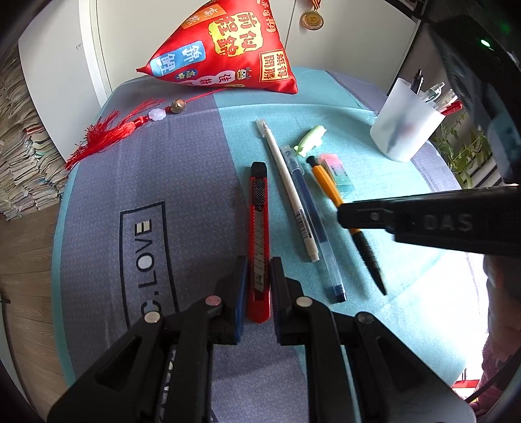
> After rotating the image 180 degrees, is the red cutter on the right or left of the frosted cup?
Right
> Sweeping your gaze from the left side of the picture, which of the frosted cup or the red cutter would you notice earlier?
The red cutter
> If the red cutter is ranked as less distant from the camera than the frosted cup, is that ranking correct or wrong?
Correct
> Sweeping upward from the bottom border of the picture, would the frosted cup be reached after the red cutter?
Yes
